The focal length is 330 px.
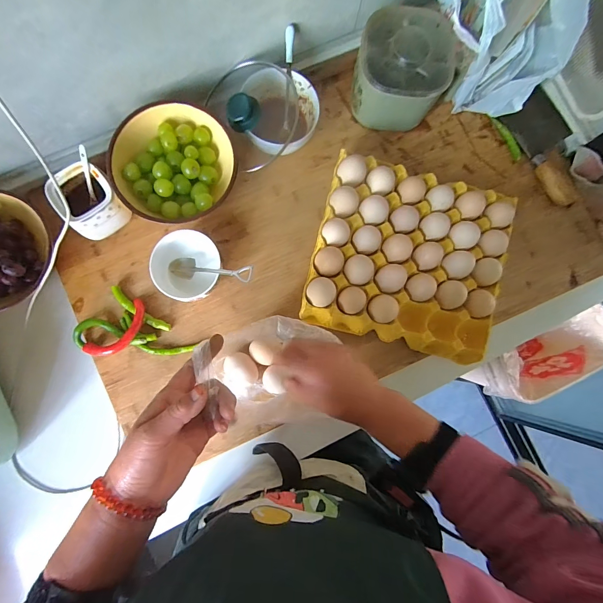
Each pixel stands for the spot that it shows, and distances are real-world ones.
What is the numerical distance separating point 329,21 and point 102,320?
59.6cm

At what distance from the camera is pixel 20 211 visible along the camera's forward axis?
1.604 feet

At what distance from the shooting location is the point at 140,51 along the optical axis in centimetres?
45.3

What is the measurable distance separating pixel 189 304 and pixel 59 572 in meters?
0.351

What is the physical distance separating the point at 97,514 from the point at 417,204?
0.560m

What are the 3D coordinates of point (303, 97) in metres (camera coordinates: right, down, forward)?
(0.002, -0.326, 0.552)

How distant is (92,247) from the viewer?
523 millimetres

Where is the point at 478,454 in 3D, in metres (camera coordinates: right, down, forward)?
(0.167, 0.146, 0.312)

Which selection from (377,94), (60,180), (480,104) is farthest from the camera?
(480,104)

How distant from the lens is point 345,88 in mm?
609

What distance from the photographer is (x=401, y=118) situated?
55.7cm

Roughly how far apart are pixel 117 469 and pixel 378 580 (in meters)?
0.219

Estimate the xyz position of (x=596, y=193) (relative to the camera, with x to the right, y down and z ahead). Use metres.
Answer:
(0.523, -0.190, 0.622)

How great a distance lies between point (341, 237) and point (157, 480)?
39.8 cm

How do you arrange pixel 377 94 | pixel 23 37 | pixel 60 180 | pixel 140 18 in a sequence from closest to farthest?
pixel 23 37, pixel 140 18, pixel 60 180, pixel 377 94

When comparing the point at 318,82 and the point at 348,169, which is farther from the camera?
the point at 318,82

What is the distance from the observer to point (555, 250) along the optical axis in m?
0.597

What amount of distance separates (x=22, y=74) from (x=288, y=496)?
1.834 feet

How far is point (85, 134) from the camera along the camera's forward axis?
1.663 ft

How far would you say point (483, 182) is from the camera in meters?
0.588

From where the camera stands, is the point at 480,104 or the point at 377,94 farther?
the point at 480,104

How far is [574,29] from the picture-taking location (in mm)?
417
